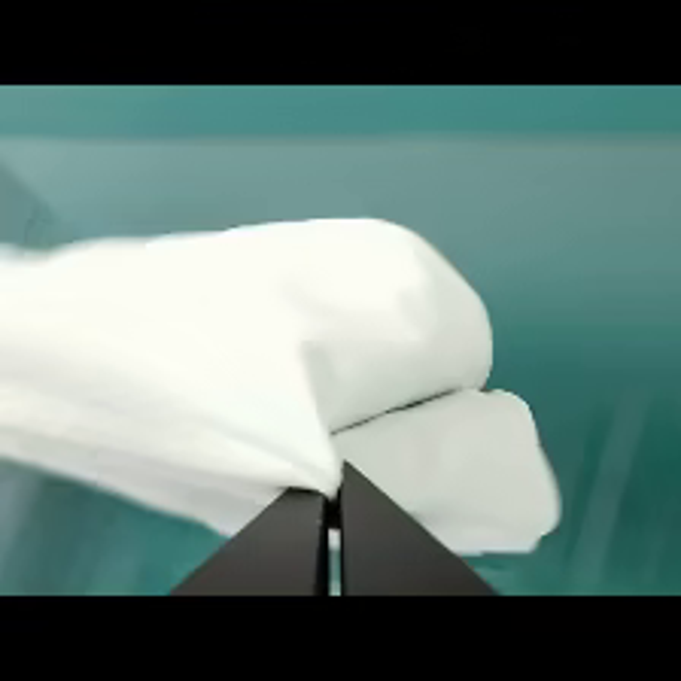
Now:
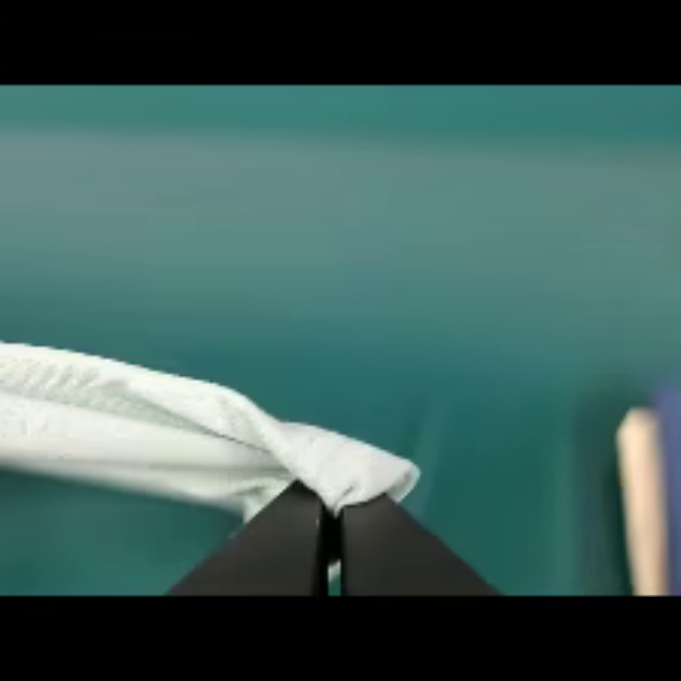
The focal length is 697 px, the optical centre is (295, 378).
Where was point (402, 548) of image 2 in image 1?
on the gripper
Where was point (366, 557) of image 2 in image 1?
on the gripper
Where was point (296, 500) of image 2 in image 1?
on the gripper
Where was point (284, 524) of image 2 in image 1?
on the gripper
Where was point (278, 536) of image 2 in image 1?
on the gripper
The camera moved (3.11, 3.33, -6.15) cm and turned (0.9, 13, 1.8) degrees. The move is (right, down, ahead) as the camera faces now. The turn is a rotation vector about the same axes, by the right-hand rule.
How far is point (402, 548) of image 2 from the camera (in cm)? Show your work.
Match in image 1: it moves with the camera, so can't triangulate
Depth ≈ 11.7 cm
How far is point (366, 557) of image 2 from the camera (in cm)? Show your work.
Match in image 1: it moves with the camera, so can't triangulate
Depth ≈ 11.7 cm
